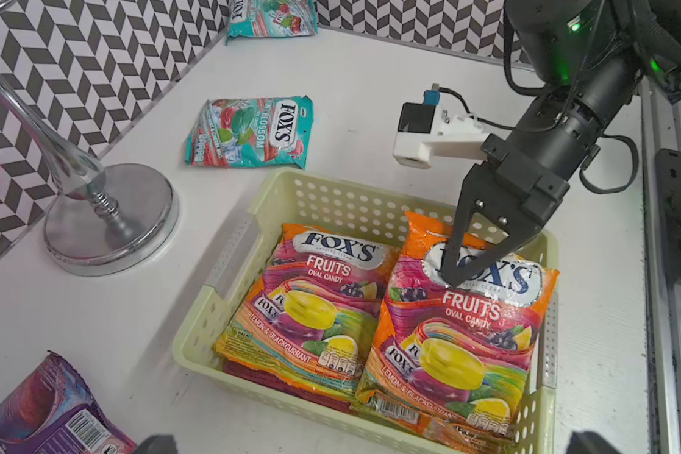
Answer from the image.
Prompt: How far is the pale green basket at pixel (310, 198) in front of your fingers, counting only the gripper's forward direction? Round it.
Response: Roughly 0.34 meters.

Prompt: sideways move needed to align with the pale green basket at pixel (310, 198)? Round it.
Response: Left by 0.04 meters.

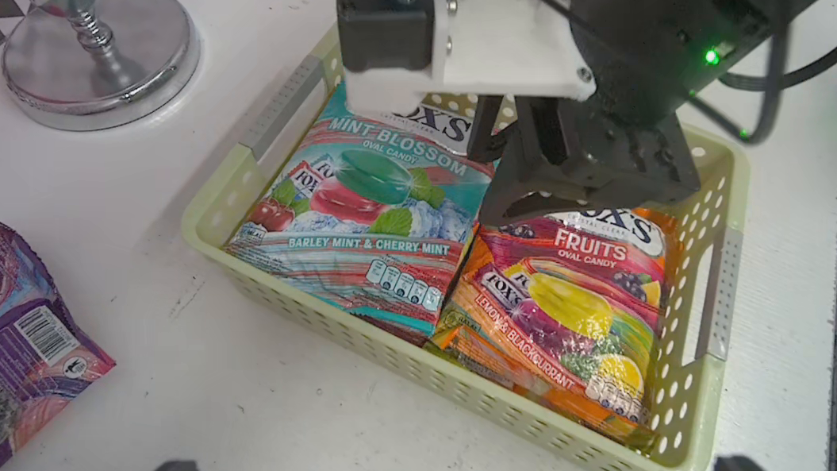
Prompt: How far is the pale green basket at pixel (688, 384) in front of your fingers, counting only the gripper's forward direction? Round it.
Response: Roughly 0.14 meters.

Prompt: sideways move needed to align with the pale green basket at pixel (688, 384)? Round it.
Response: Right by 0.13 meters.

